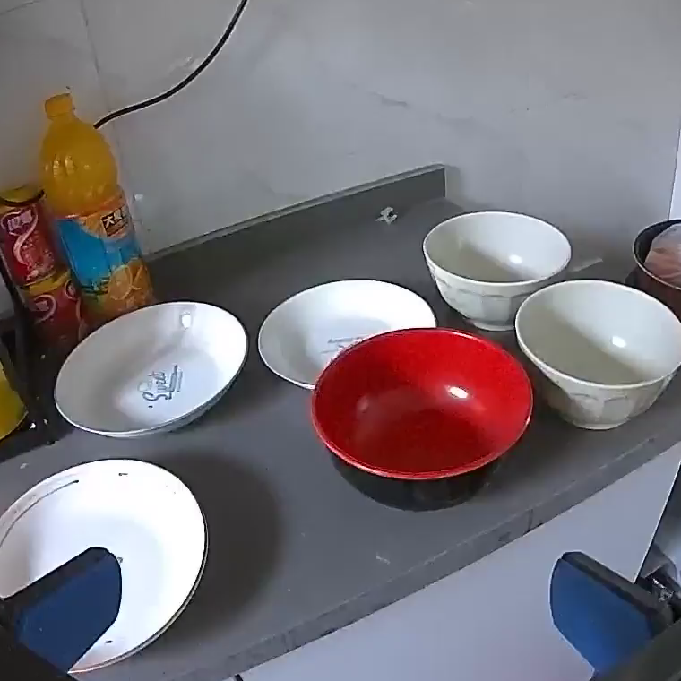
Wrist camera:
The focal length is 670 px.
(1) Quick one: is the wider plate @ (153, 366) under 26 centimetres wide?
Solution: Yes
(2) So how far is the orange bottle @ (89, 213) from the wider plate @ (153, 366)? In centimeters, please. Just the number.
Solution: 17.5
